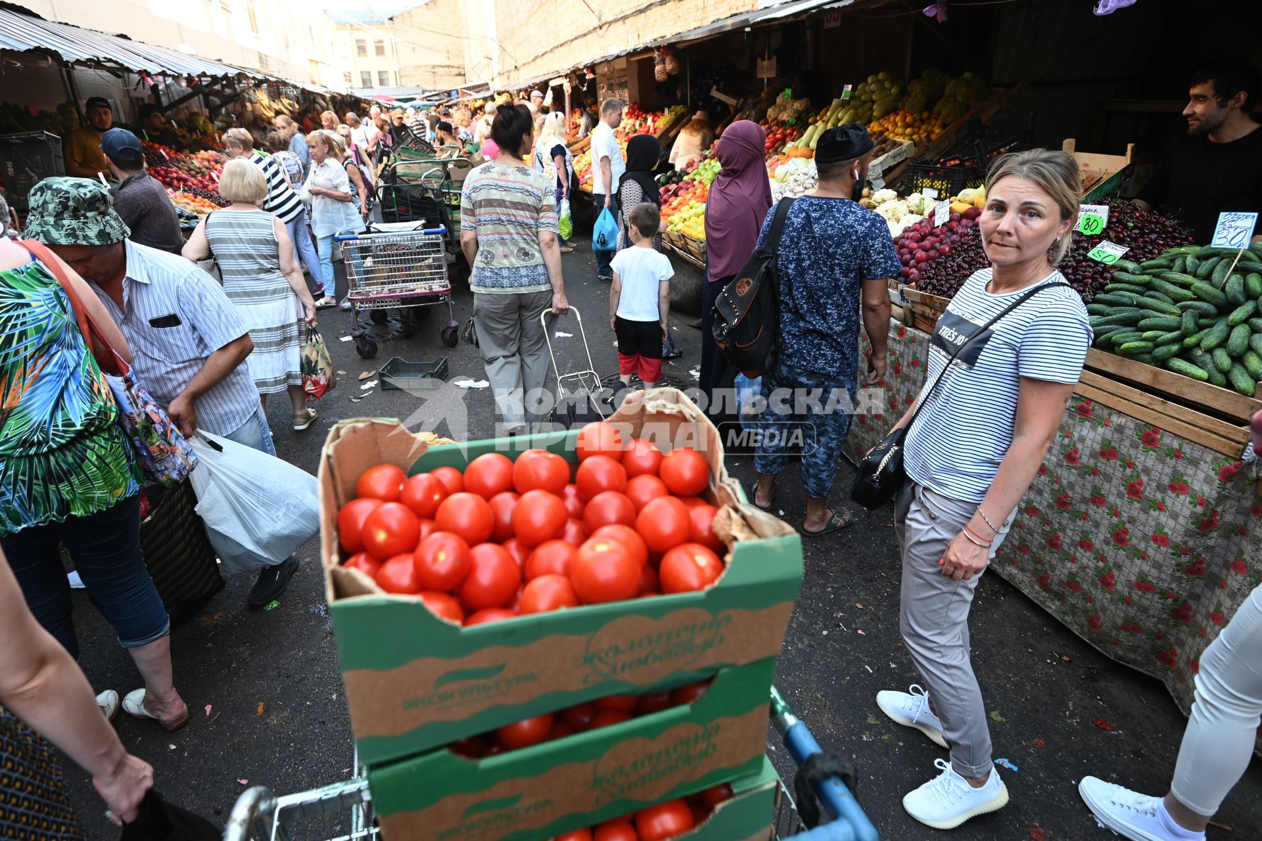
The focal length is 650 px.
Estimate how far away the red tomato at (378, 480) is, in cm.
143.7
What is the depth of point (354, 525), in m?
1.331
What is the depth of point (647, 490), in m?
1.486
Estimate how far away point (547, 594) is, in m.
1.173
